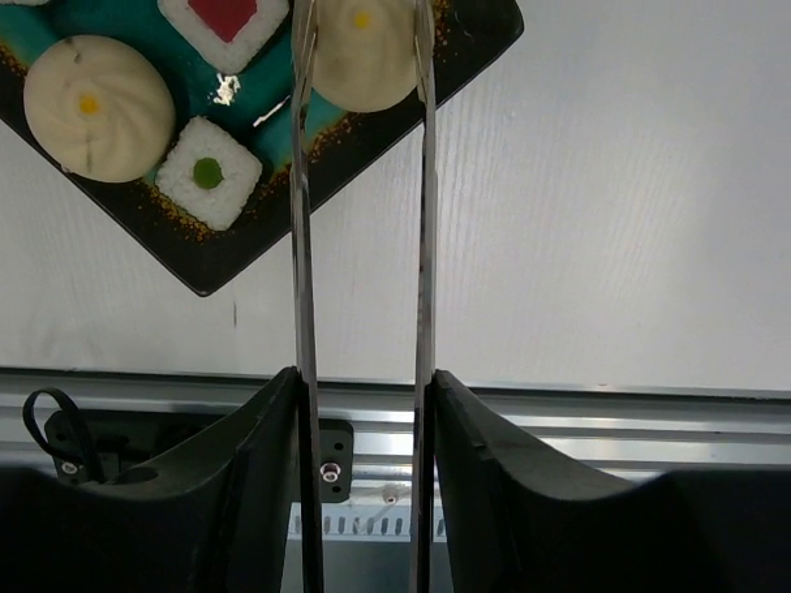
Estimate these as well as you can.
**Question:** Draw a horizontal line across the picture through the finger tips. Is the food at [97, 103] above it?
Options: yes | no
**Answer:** yes

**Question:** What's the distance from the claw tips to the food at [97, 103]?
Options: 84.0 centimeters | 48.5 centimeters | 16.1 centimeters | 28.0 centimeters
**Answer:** 16.1 centimeters

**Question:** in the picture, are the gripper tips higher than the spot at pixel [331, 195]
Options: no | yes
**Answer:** no

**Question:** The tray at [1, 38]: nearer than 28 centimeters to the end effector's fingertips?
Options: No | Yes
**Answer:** Yes

